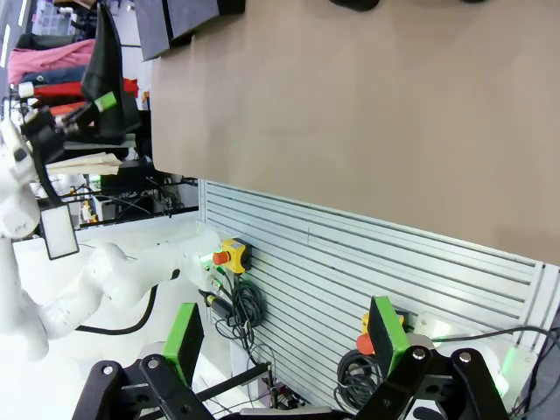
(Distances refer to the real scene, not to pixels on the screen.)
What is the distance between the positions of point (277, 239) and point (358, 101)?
0.464 m

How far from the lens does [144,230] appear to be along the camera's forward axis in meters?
1.507

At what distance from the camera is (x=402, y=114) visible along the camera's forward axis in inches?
14.34

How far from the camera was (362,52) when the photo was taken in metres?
0.385

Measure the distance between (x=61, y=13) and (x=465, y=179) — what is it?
645.6 centimetres

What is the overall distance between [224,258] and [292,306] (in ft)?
0.754

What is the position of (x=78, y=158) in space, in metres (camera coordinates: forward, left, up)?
(1.676, 1.254, 0.360)

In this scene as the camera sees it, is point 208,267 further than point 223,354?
No

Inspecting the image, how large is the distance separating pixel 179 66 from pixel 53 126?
0.450 meters

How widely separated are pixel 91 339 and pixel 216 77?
3.757 ft

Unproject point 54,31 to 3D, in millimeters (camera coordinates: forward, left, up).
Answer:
(3817, 3929, 3222)

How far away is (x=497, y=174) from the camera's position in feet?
0.947

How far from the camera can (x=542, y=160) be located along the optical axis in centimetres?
24.6

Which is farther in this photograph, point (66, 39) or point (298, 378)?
point (66, 39)

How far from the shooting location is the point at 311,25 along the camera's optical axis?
43.9cm

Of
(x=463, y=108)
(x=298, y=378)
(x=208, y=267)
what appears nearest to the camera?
(x=463, y=108)

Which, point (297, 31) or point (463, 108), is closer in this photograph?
point (463, 108)

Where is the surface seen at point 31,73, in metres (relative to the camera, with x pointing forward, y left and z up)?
(1.380, 1.548, 0.893)

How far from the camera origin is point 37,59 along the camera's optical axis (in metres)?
1.390

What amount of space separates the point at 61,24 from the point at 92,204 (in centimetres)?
386.9

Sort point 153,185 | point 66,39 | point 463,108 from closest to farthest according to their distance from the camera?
point 463,108
point 66,39
point 153,185

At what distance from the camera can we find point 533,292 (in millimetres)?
365

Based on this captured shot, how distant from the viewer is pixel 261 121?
568 millimetres
